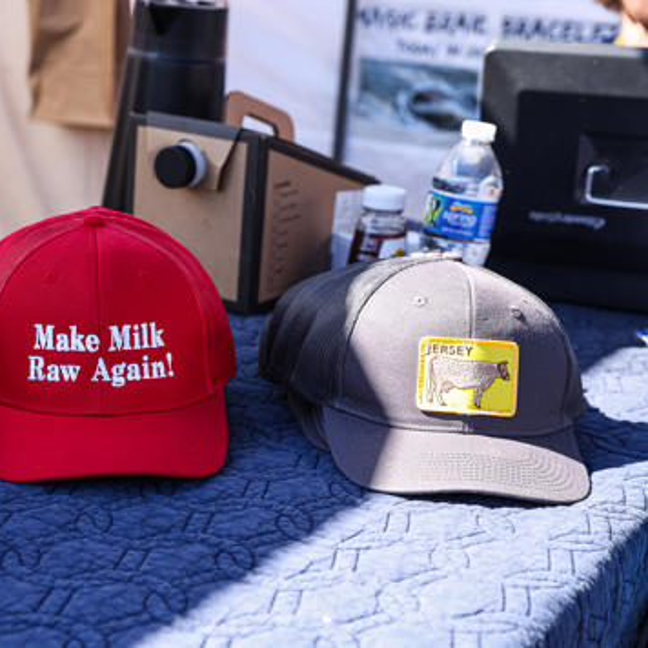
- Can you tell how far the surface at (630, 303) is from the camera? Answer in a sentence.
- The depth is 1243mm.
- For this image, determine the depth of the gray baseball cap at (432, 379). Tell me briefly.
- Estimated at 902mm.
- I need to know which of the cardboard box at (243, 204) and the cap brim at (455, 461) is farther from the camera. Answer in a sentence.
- It would be the cardboard box.
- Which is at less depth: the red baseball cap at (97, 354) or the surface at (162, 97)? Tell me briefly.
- Should be the red baseball cap at (97, 354).
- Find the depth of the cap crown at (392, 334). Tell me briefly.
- Depth: 915mm.
